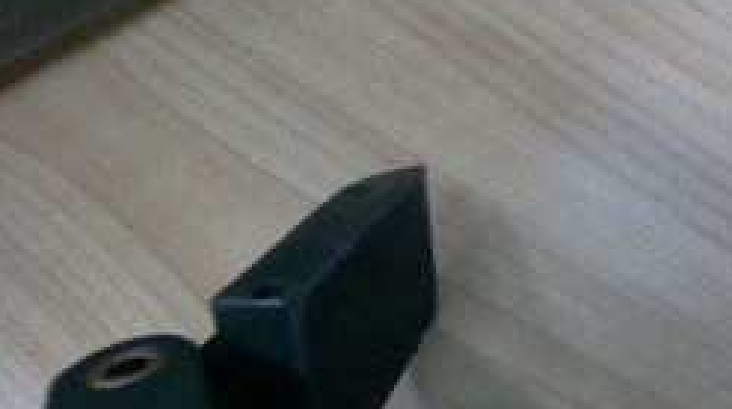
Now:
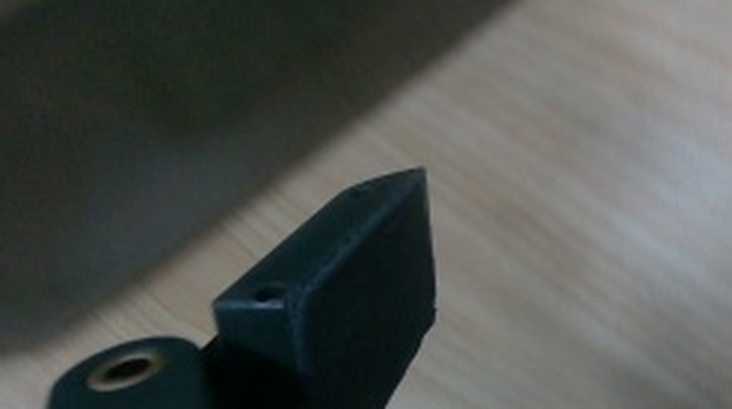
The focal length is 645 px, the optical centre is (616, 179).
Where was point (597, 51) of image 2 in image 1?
out of view
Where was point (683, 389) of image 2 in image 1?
[708, 256]
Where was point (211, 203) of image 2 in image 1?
[75, 7]
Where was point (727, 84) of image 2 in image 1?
out of view
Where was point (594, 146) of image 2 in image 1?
out of view
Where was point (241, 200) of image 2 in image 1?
[120, 11]
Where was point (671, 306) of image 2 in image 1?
[692, 154]
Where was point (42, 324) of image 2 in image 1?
out of view
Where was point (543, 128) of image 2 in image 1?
out of view
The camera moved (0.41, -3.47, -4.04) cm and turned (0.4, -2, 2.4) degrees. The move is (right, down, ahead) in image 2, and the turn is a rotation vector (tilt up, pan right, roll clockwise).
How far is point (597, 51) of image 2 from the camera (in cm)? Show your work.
In image 1: out of view, so can't triangulate
Depth by eye: about 19.1 cm
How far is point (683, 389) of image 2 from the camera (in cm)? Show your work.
In image 1: (708, 256)
Lens distortion: small
Corrected for the turn = (708, 256) rotated by (-0.4, 2, -2.4) degrees = (734, 257)
Shift in y = 257 - 389 = -132 px
Pixels from centre = 257 - 179 = 78 px
Depth = (focal length * move down - pixels from centre * move ahead) / shift = (645 * (-3.47) - 78 * (-4.04)) / (-132) = (-2238.15 - (-315.12)) / (-132) = -1923.03 / (-132) = 14.6 cm
